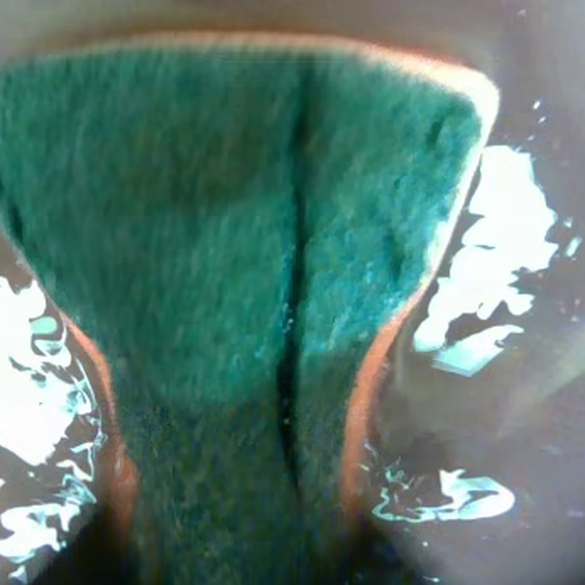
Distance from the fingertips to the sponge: 0.06m.
